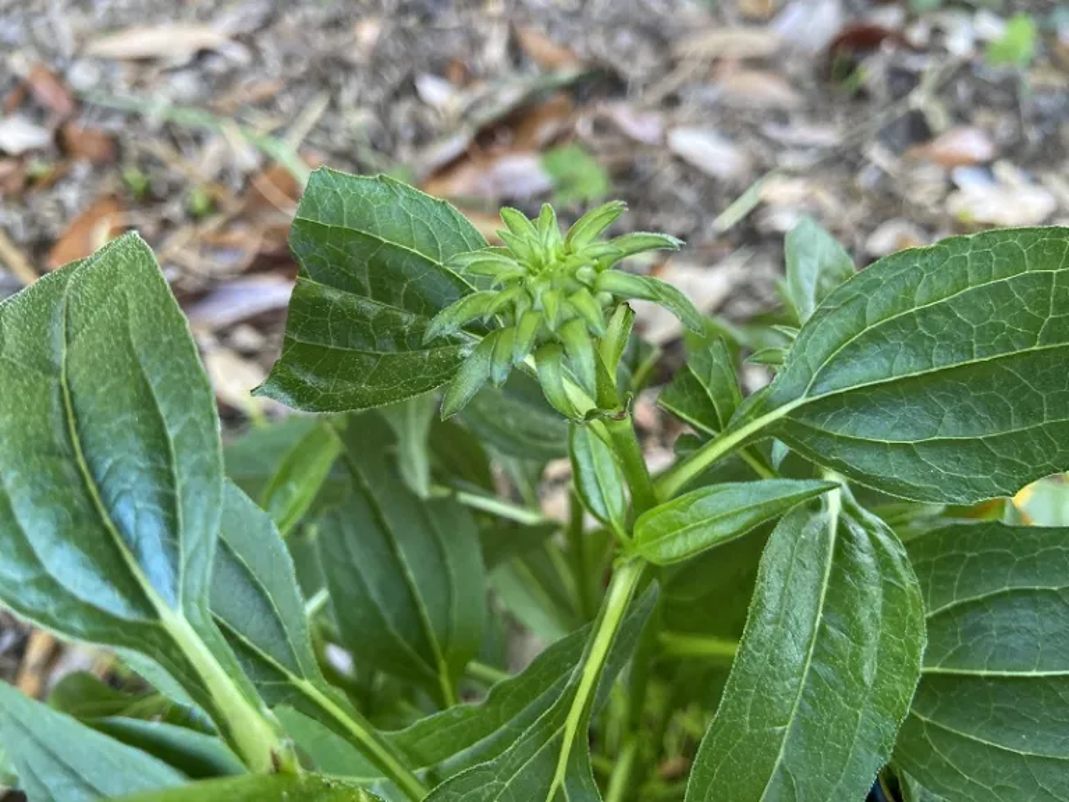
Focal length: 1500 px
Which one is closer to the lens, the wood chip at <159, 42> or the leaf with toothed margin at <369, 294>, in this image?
That would be the leaf with toothed margin.
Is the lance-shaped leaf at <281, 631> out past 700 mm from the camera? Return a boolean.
False
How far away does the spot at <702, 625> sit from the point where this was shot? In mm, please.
About 329 mm from the camera.
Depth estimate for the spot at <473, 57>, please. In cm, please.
I'd say 67 cm.
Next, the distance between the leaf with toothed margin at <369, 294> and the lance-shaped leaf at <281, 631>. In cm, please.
About 6 cm, straight-line.
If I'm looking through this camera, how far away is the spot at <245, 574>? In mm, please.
It's 280 mm away.
